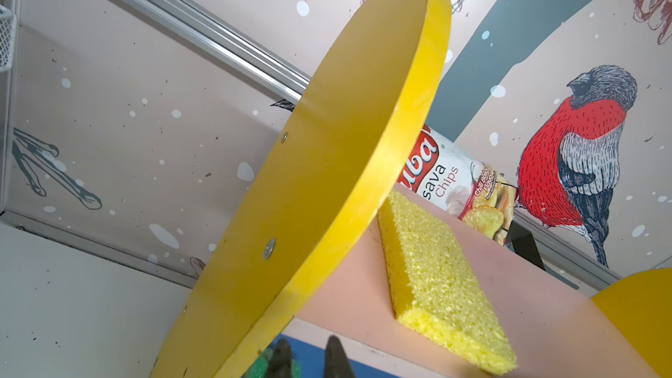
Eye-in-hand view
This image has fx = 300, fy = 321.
fingers to the yellow sponge at [441, 306] forward along the gripper's pointing direction ... 5.5 cm
lateral gap from the jaws to the yellow sponge at [441, 306] ... 7.6 cm to the right
